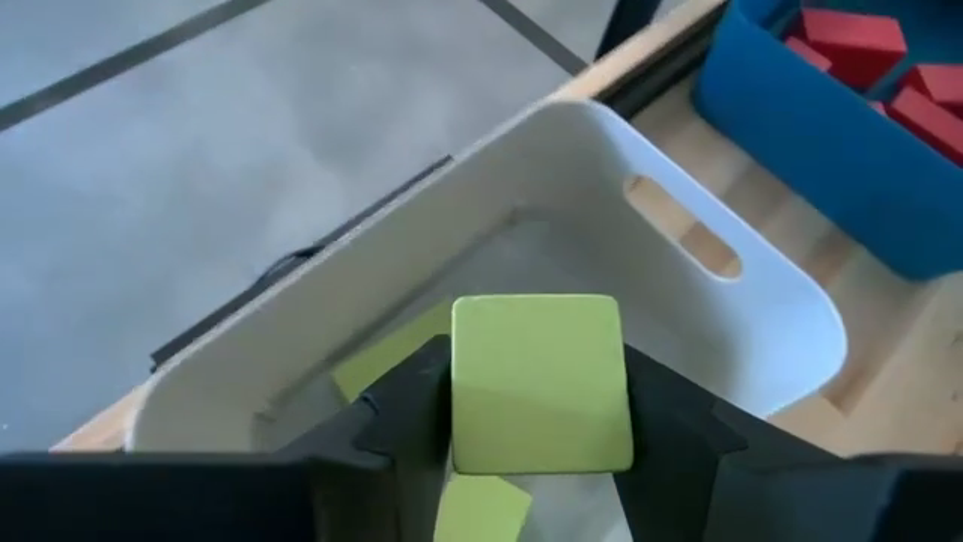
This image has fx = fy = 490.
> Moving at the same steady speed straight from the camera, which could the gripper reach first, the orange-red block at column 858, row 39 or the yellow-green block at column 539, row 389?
The yellow-green block
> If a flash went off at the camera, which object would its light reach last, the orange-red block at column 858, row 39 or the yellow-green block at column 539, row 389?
The orange-red block
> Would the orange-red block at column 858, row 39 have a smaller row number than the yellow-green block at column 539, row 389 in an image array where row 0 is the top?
Yes
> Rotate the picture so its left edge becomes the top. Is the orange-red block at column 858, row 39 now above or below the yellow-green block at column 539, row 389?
Below
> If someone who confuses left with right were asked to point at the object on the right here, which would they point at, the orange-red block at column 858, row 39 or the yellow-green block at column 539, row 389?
The yellow-green block
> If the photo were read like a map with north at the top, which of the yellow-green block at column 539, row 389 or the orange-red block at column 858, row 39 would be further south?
The yellow-green block
